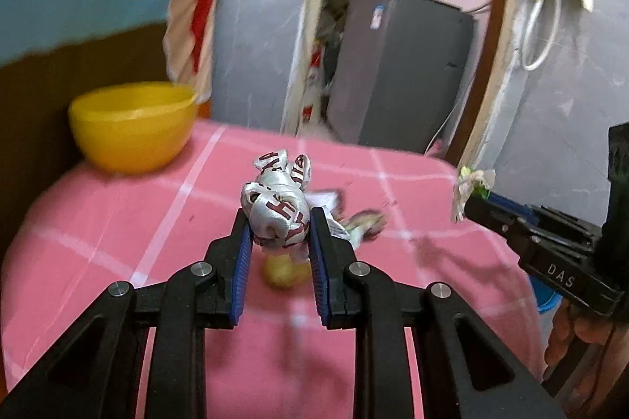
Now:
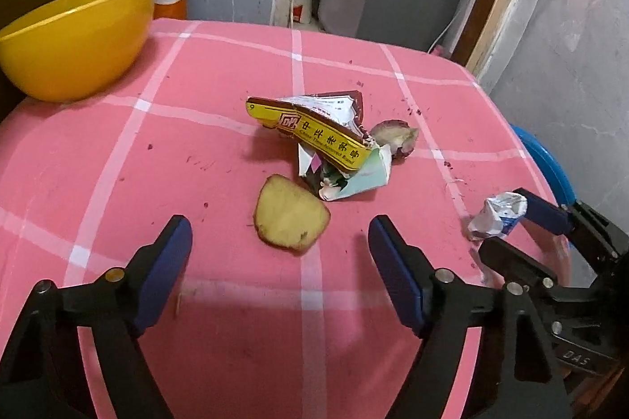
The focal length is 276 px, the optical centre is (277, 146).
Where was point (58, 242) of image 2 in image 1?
[123, 268]
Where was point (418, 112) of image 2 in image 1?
[394, 202]
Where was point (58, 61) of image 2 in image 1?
[128, 145]
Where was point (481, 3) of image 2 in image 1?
[474, 94]
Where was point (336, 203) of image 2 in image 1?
hidden
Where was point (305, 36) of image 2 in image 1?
[308, 144]
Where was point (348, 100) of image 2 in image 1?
[334, 194]
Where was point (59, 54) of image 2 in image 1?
[130, 140]
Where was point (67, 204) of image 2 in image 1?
[131, 245]
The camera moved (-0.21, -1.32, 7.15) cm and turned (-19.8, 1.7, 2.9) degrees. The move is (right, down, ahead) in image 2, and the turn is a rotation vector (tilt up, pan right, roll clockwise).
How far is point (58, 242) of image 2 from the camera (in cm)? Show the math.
In image 1: (123, 268)
Lens distortion: too large to triangulate
Depth by eye ≈ 9.1 cm
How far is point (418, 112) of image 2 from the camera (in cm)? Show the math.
In image 1: (394, 202)
Lens distortion: too large to triangulate
Depth by eye ≈ 21.5 cm
